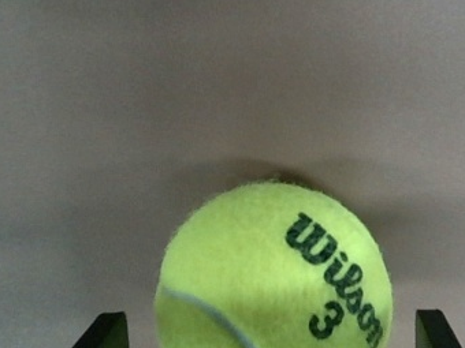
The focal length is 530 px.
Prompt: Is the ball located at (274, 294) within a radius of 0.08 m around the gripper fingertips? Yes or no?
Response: yes

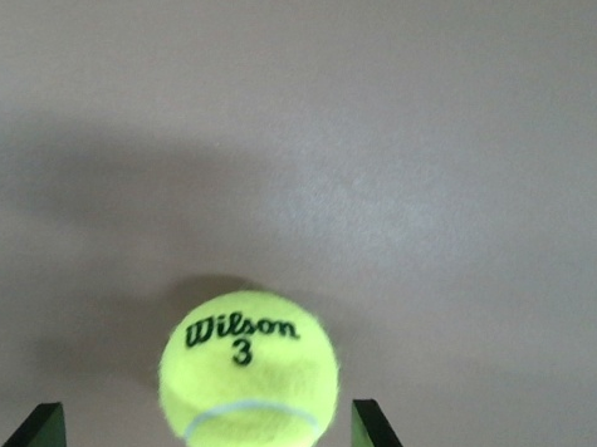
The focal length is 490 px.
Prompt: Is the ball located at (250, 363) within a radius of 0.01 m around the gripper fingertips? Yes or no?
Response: no

